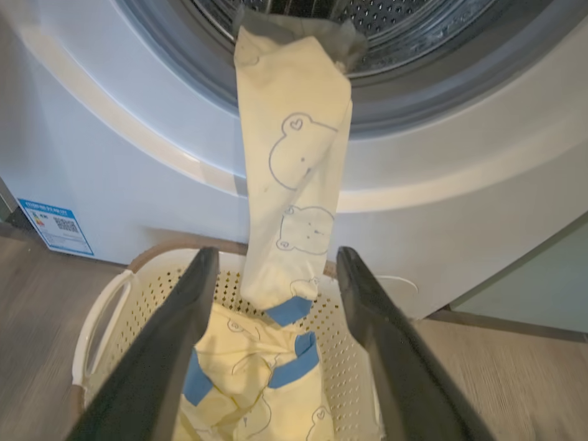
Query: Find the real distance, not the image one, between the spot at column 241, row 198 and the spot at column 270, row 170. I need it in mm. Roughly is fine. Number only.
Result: 82
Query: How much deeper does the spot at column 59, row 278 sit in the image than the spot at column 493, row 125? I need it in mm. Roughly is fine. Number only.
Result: 186
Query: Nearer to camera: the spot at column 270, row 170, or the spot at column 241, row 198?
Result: spot at column 270, row 170
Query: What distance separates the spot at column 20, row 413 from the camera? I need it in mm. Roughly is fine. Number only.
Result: 333
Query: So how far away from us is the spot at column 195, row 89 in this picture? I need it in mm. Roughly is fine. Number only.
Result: 244
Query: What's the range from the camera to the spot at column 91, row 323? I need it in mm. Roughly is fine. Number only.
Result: 265
